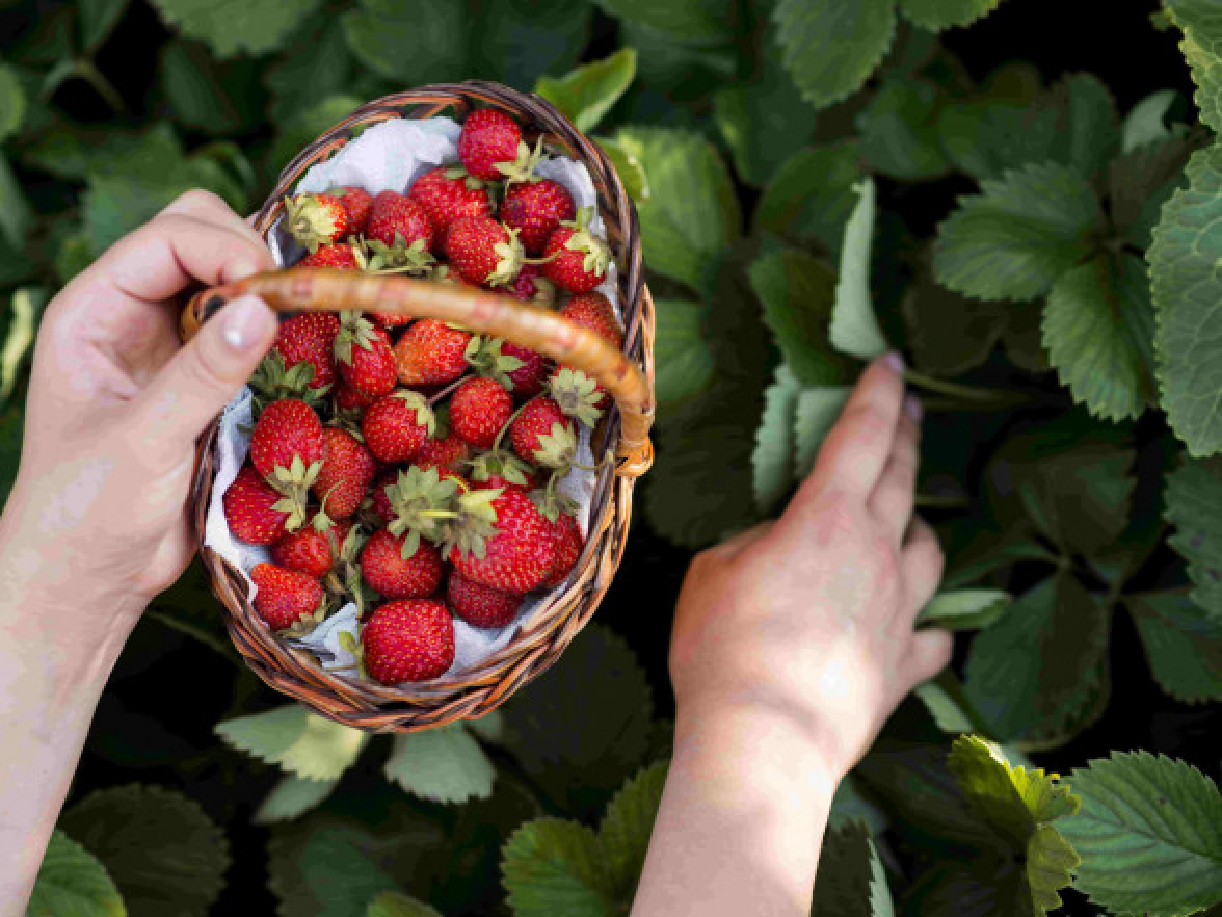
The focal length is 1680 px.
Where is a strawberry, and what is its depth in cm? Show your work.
Pixel: (289, 452)
Endpoints: (283, 398), (296, 529)
Size in the image = √((296 − 283)² + (529 − 398)²) = 132 px
Actual size ≈ 4.7 cm
Depth = focal length × actual size / size in the image = 1680 × 4.7 / 132 = 59.8 cm
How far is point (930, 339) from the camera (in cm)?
75.5
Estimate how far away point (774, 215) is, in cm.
77.9
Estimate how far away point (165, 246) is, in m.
0.58
